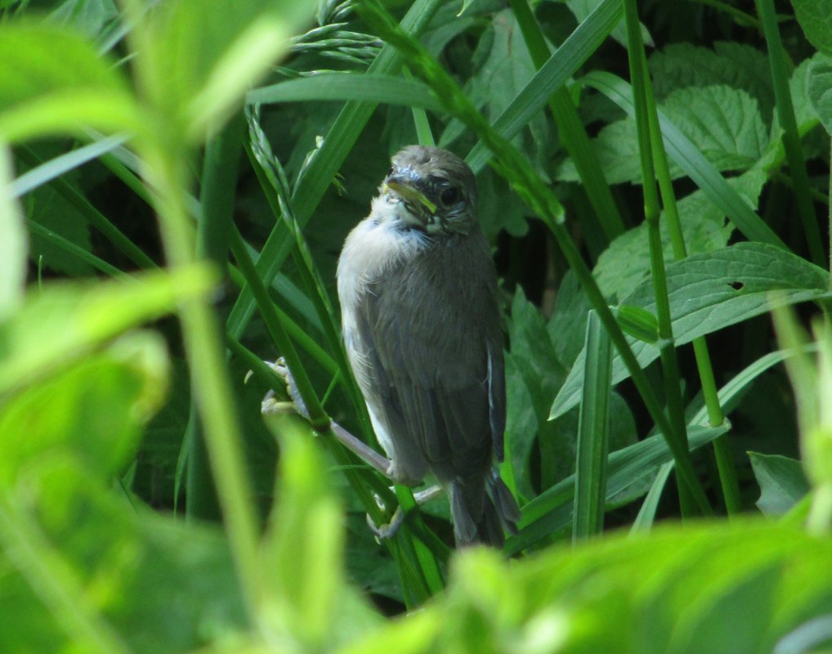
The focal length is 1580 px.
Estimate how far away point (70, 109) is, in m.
0.24
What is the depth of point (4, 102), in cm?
24.5
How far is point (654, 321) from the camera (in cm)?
47.0
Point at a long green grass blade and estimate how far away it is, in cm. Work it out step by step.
Position in the image: (592, 436)
Endpoints: (586, 539), (596, 315)
Size in pixels = √((596 − 586)² + (539 − 315)²) = 224 px
True size ≈ 6.4 cm
Distance = focal length × true size / size in pixels = 1580 × 6.4 / 224 = 45.1 cm
